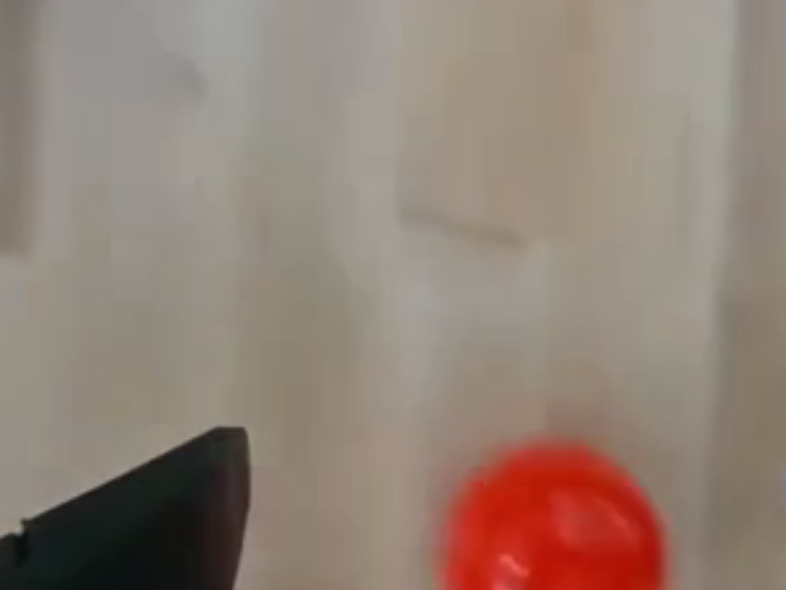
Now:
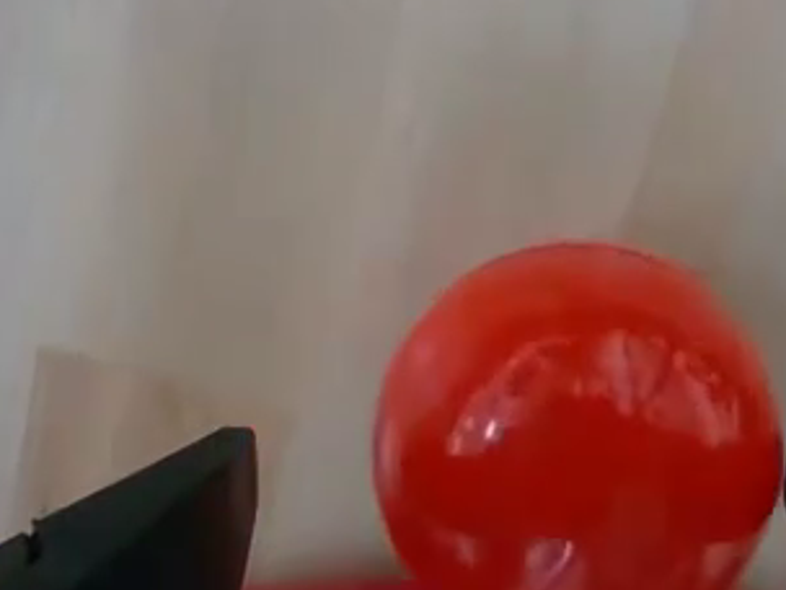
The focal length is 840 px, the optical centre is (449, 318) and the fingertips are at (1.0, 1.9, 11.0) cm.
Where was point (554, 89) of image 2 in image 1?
[485, 358]
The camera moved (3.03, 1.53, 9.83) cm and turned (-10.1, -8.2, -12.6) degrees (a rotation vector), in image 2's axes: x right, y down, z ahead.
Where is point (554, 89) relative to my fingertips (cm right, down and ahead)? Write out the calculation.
Same point in image 1: (485, 358)
Lens distortion: small
Corrected for the turn = (485, 358) rotated by (10.1, 8.2, 12.6) degrees = (614, 230)
Shift in y = 230 - 89 = 141 px
Pixels from centre = 230 - 318 = -88 px
Depth = (focal length × move down - pixels from centre × move ahead) / shift = (840 × 1.53 - (-88) × 9.83) / 141 = (1285.2 - (-865.04)) / 141 = 2150.24 / 141 = 15.2 cm
Right of the camera = (x - centre x) × depth / focal length = (554 - 449) × 15.2 / 840 = 1.9 cm
Down from the camera = (y - centre y) × depth / focal length = (89 - 318) × 15.2 / 840 = -4.1 cm
From the fingertips = (right, down, depth) - fingertips = (1.9, -4.1, 15.2) - (1.0, 1.9, 11.0) = (0.9, -6.0, 4.2) cm
Would the fingertips close on that exact spot? no
